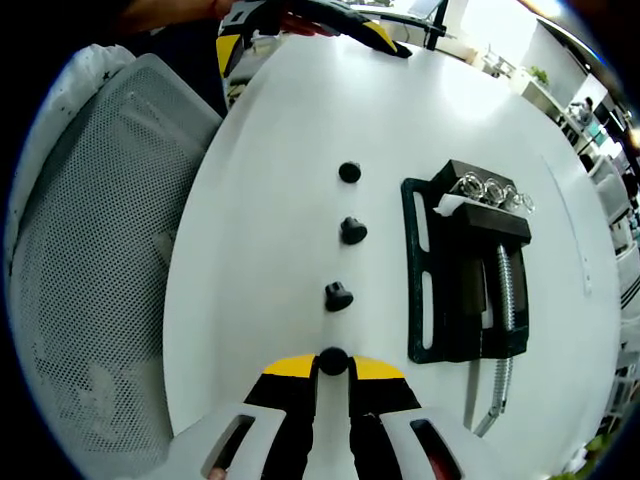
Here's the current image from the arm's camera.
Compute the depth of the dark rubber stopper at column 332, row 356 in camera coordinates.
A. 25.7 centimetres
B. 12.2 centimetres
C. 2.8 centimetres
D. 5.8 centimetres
B.
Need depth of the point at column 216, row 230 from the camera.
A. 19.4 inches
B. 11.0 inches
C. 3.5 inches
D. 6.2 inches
D.
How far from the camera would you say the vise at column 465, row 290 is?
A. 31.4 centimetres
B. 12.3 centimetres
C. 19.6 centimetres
B.
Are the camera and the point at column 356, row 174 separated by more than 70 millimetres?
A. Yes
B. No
A.
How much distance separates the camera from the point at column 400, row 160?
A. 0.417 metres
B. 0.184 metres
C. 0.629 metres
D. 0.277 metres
B.
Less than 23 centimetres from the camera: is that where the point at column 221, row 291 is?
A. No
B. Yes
B.
